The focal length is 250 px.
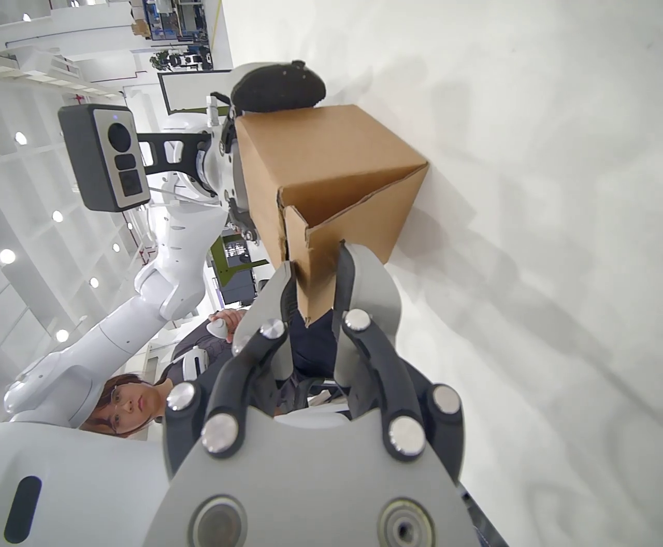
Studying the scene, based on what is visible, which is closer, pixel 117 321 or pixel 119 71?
pixel 117 321

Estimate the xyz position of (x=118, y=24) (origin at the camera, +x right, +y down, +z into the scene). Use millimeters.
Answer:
(-3632, -4255, 3914)

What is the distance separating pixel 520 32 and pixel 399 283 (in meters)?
0.139

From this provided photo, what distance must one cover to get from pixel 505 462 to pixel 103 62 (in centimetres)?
764.4

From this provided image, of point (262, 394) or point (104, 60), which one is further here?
point (104, 60)

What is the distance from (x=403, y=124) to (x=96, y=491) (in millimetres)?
488

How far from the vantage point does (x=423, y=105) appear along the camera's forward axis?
11.4 cm

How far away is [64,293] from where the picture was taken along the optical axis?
4.180m

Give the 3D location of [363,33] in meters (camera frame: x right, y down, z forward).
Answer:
(0.024, -0.133, 0.136)

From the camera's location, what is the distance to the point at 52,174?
4424 millimetres

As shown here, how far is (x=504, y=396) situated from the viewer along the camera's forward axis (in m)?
0.114

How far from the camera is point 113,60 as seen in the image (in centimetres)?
460.1

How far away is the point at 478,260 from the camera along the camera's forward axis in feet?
0.360

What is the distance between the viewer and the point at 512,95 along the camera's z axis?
7.8cm

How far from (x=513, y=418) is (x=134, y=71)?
7437 mm

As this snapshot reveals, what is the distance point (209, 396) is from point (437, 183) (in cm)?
12.8

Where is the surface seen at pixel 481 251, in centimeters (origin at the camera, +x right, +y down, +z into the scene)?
(7.1, -0.4, 10.7)

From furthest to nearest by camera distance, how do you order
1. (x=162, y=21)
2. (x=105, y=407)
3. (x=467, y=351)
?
(x=162, y=21) > (x=105, y=407) > (x=467, y=351)

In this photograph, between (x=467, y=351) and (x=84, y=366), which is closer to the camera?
(x=467, y=351)

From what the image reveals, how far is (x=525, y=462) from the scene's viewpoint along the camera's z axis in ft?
0.358

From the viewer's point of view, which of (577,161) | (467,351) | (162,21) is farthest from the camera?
(162,21)

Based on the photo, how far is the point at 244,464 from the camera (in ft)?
0.166

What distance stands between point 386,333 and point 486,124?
8.8 centimetres
